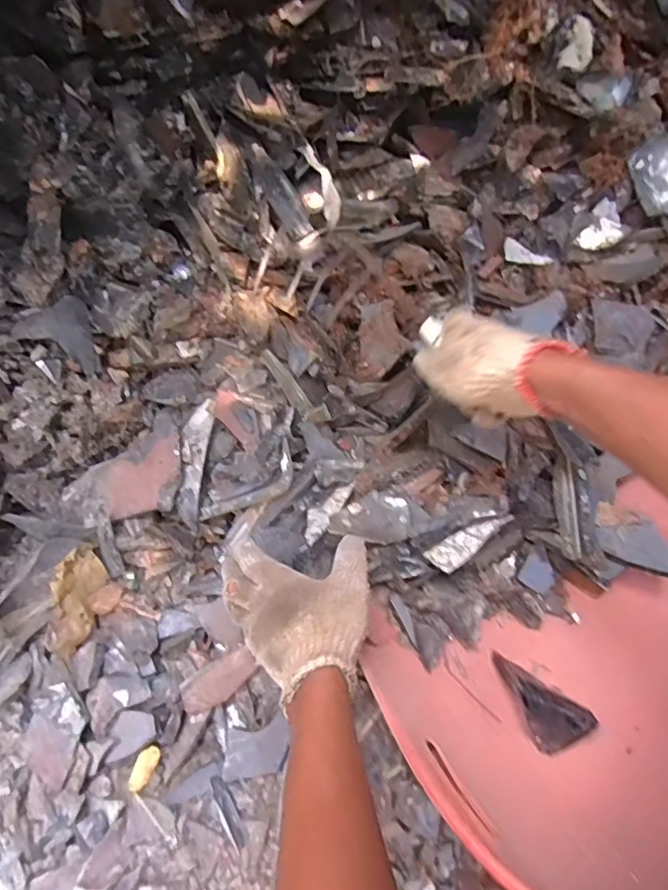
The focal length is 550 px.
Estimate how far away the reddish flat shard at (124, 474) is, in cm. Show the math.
Endpoints: (67, 508), (176, 423)
Real size ≈ 15.5 cm
Size in the image = sqrt((176 - 67)^2 + (508 - 423)^2) = 138 px
Distance = focal length * real size / size in the image = 550 * 15.5 / 138 = 61.8 cm
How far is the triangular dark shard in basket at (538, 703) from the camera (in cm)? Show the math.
Endpoints: (491, 658), (598, 725)
Real size ≈ 12.0 cm
Size in the image = sqrt((598 - 491)^2 + (725 - 658)^2) = 126 px
Distance = focal length * real size / size in the image = 550 * 12.0 / 126 = 52.4 cm
